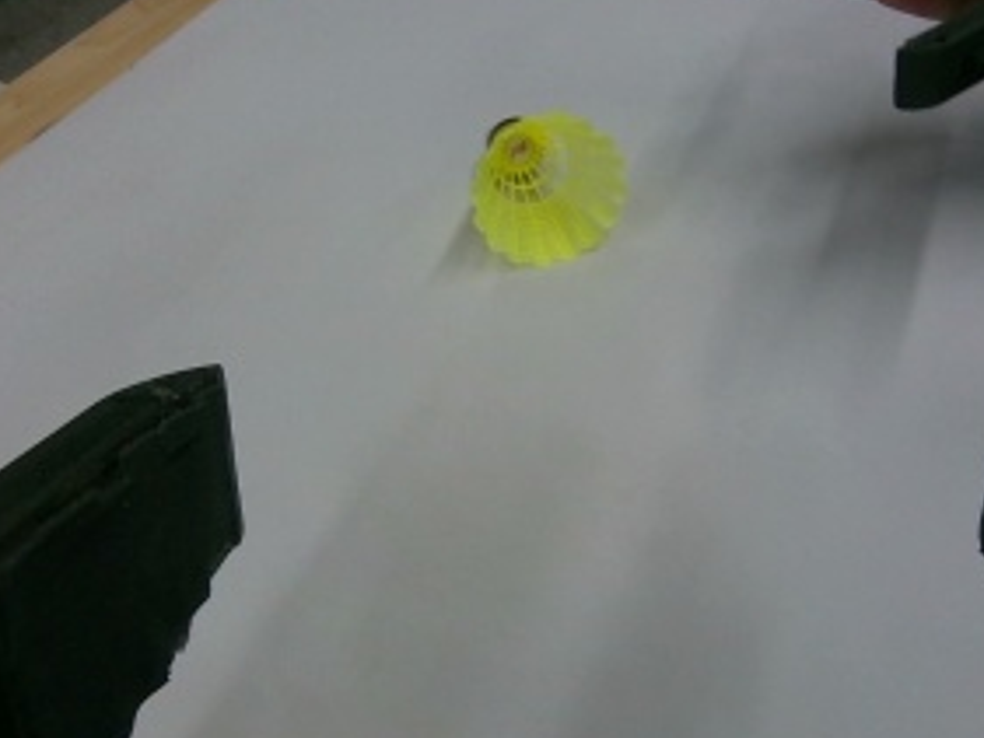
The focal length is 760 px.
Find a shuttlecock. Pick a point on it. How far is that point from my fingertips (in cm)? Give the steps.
Where the fingertips would meet: pixel (608, 411), depth ≈ 11.2 cm
Shuttlecock: pixel (551, 190), depth ≈ 32.0 cm
Forward = object depth - fingertip depth = 32.0 - 11.2 = 20.8 cm
Right of the fingertips ≈ -0.4 cm
Down from the fingertips ≈ -8.1 cm
Straight-line distance = sqrt(forward^2 + right^2 + down^2) = sqrt(20.8^2 + (-0.4)^2 + (-8.1)^2) = 22.3 cm
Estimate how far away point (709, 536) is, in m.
0.250
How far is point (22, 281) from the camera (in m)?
0.337
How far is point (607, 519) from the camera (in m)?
0.255
